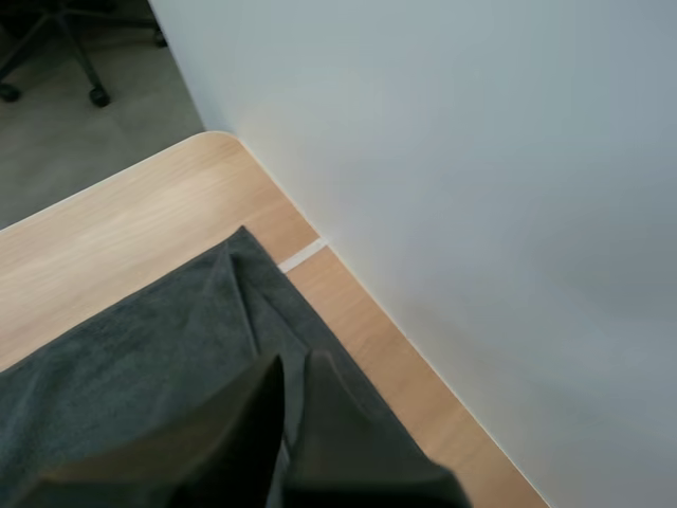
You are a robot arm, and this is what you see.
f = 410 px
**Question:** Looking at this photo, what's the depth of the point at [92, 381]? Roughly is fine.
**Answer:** Relative to the camera, the point at [92, 381] sits at a depth of 37 cm.

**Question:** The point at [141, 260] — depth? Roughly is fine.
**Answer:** The camera sees the point at [141, 260] at a depth of 43 cm.

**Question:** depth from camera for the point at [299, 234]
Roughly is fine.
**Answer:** The range from the camera to the point at [299, 234] is 44 cm.

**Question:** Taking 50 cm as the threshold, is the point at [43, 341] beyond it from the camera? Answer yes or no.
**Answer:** no

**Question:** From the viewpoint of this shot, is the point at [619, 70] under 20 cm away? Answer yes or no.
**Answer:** yes

